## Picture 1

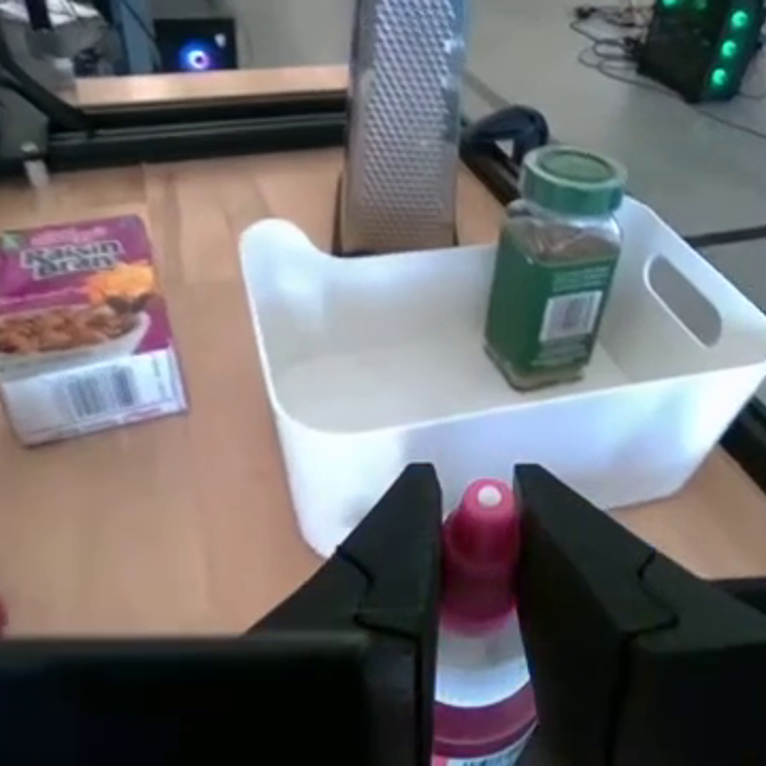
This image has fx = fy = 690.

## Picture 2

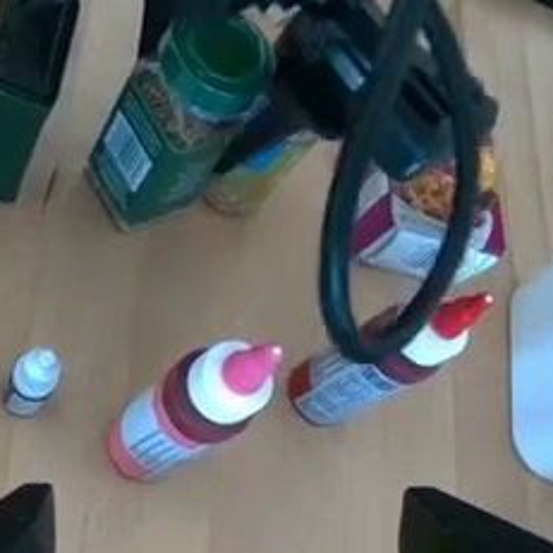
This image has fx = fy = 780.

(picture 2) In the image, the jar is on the left.
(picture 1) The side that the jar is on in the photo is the right.
